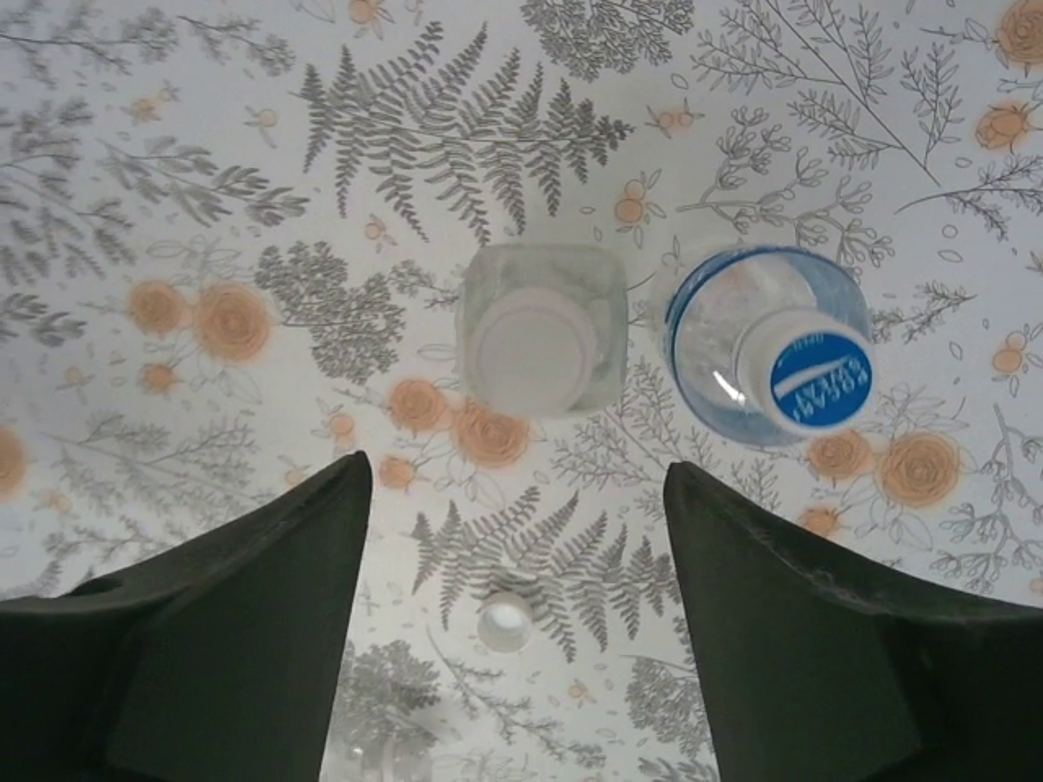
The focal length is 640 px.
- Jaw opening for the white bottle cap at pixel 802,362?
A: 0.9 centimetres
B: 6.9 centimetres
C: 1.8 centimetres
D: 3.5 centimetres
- D
